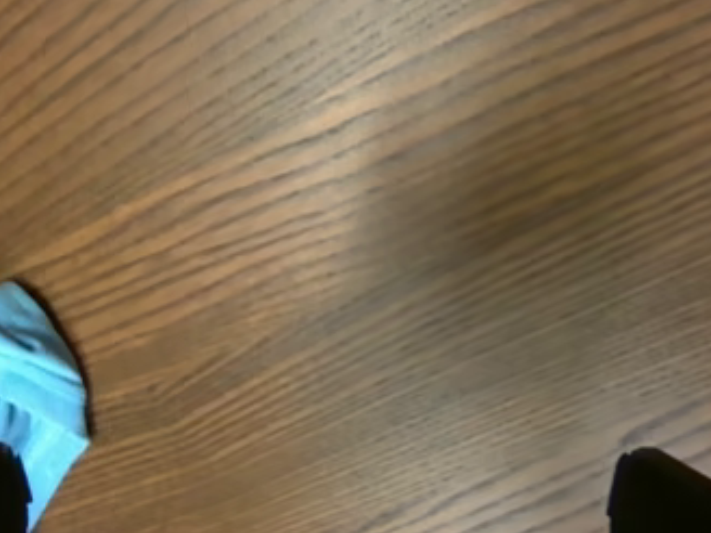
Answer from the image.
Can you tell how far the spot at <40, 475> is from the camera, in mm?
313 mm
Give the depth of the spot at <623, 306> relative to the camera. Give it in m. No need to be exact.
0.26 m
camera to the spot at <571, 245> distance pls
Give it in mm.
261 mm
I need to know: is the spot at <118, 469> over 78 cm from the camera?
no
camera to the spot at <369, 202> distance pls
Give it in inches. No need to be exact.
10 in
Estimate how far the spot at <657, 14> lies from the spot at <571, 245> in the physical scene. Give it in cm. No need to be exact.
8 cm
